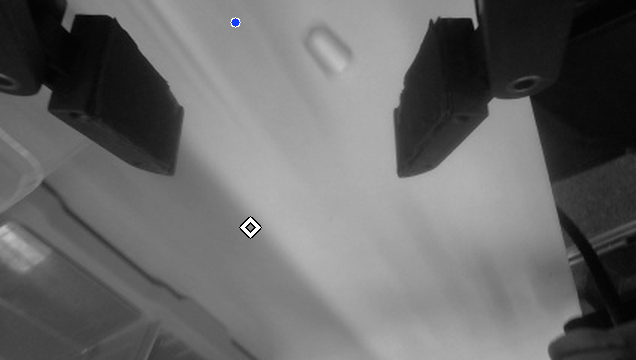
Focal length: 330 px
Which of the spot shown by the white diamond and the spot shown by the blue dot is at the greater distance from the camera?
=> The spot shown by the white diamond.
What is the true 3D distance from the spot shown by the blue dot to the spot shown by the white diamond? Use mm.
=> Best guess: 130 mm.
